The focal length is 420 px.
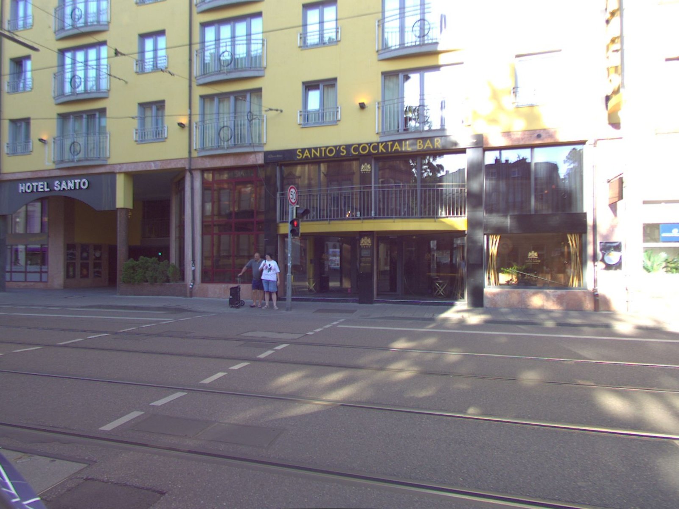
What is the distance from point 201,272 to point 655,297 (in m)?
14.8

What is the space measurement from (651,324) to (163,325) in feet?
37.1

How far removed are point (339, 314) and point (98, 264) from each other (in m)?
17.7

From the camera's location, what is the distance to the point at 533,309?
494 inches

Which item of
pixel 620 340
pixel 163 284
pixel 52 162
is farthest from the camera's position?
pixel 52 162

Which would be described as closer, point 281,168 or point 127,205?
point 281,168

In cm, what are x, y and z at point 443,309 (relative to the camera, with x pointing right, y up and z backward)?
(314, -161, -1286)

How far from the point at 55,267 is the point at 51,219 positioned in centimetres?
248

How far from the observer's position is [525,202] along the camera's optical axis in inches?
524

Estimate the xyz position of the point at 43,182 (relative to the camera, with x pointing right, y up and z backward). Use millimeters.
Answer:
(-12991, 3059, -18348)

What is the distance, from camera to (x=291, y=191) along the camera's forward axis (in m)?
15.5

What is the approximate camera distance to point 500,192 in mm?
13558

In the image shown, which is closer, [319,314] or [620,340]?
[620,340]

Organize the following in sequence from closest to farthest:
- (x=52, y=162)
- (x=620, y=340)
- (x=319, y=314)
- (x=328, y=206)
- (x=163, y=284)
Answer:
(x=620, y=340) → (x=319, y=314) → (x=328, y=206) → (x=163, y=284) → (x=52, y=162)

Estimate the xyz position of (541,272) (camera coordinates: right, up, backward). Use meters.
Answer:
(7.71, -0.68, -16.31)

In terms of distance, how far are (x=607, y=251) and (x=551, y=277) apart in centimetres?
404

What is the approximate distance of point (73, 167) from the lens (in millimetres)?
17705

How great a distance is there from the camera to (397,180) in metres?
14.4

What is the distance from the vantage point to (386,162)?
14584mm

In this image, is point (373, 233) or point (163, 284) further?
point (163, 284)

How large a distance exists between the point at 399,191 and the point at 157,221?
19.7 metres

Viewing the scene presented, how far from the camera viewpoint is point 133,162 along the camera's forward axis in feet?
55.2

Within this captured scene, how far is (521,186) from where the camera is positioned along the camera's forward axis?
13356 millimetres
